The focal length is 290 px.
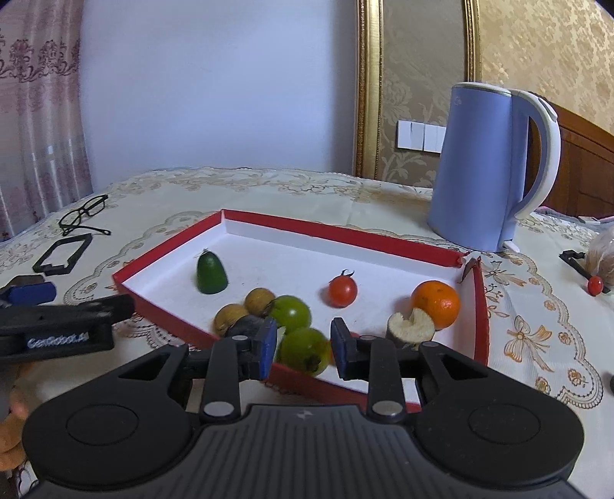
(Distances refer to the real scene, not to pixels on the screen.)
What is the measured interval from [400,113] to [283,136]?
0.403 m

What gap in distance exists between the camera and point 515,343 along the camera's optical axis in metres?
0.198

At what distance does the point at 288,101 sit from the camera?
0.872 metres

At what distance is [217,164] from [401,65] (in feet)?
2.403

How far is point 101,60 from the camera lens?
2.599 ft

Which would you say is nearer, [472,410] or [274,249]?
[472,410]

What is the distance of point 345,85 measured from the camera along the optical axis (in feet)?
2.709

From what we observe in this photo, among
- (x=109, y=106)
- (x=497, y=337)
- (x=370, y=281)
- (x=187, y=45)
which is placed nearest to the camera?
(x=497, y=337)

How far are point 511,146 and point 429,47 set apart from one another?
63.9 cm

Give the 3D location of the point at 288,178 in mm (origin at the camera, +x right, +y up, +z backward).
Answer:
(-34, 174, -626)

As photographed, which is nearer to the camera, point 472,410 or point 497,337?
point 472,410

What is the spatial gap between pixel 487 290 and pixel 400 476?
0.969 ft

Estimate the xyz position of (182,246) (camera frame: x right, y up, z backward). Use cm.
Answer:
(-14.2, 1.2, -31.7)

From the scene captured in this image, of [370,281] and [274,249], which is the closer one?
[370,281]

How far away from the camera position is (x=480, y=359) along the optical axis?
15.9 centimetres

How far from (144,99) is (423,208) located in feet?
3.555

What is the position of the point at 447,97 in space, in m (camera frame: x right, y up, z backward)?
(0.450, 0.500, -0.719)

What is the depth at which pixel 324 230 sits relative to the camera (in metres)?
0.326

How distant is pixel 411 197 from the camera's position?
0.534 m

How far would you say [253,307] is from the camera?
0.222 m

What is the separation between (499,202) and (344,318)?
10.54 inches

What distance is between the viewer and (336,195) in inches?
20.64

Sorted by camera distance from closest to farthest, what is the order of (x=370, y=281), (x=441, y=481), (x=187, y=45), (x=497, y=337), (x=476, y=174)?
(x=441, y=481), (x=497, y=337), (x=370, y=281), (x=476, y=174), (x=187, y=45)
